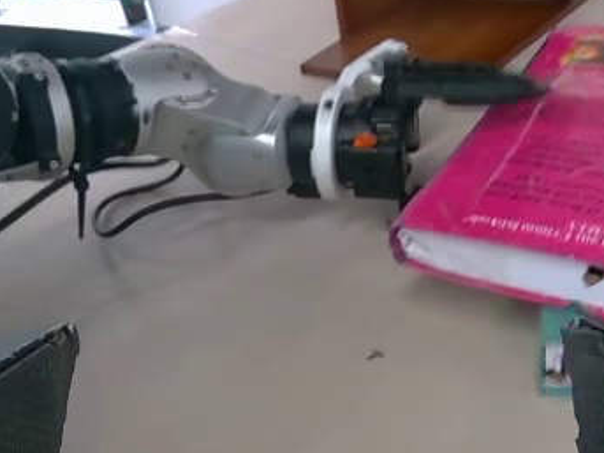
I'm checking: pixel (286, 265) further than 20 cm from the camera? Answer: yes
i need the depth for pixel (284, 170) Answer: 38.7 cm
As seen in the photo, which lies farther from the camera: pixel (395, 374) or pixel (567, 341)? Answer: pixel (395, 374)
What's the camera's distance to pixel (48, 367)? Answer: 8.7 cm
